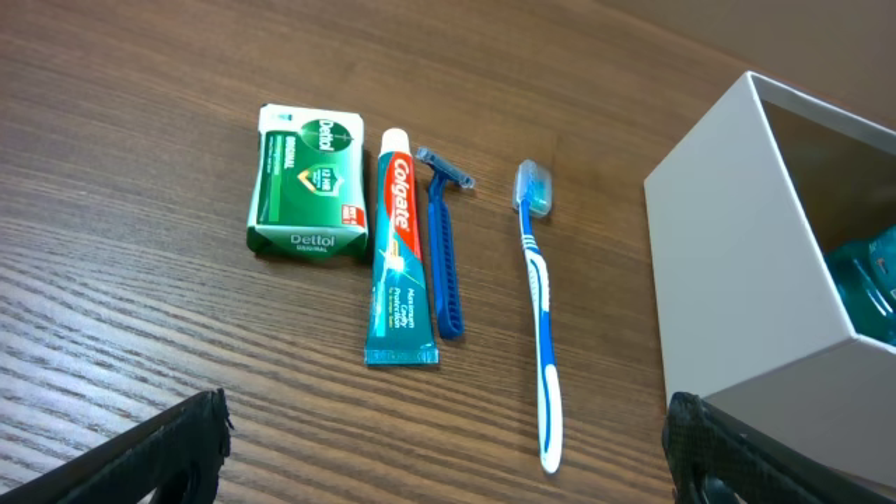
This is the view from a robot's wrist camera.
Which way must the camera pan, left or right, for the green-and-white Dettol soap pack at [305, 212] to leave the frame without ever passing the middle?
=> right
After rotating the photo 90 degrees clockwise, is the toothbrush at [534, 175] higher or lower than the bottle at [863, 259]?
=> higher
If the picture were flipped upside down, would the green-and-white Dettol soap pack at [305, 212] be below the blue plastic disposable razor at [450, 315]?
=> yes
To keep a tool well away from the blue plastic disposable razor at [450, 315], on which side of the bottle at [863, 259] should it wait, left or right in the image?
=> right
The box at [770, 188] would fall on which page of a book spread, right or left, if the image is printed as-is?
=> right
